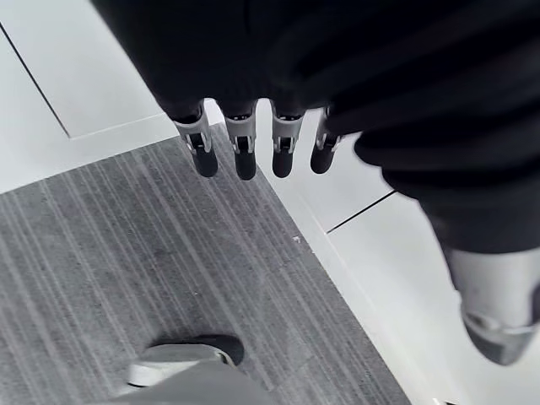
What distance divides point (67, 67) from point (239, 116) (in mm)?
434

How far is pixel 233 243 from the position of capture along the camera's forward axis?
66.5cm

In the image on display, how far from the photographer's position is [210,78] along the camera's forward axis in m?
0.072

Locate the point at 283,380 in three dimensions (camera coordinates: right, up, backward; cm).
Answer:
(1.6, -39.1, -58.4)

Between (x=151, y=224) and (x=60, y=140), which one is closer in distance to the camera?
(x=60, y=140)

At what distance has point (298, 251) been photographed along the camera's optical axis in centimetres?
70.7

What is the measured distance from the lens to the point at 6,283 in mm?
491

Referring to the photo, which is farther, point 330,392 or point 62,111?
point 330,392

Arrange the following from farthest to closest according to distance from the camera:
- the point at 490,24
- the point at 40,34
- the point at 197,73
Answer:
the point at 40,34 > the point at 197,73 > the point at 490,24

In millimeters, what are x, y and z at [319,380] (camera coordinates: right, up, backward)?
(102, -400, -597)

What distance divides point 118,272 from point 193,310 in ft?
0.608

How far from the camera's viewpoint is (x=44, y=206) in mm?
563

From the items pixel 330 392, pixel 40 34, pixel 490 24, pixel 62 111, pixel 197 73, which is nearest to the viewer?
pixel 490 24

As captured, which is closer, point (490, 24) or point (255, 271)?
point (490, 24)

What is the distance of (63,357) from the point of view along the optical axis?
0.486 metres

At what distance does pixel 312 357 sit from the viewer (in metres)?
0.613

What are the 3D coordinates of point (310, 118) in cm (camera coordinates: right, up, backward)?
(6.7, 17.7, -50.0)

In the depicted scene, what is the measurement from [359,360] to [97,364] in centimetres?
57.5

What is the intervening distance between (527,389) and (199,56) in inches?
21.59

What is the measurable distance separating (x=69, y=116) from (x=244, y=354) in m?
0.593

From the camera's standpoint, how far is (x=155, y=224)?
2.047ft

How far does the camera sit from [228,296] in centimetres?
61.2

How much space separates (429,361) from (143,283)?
2.024 ft
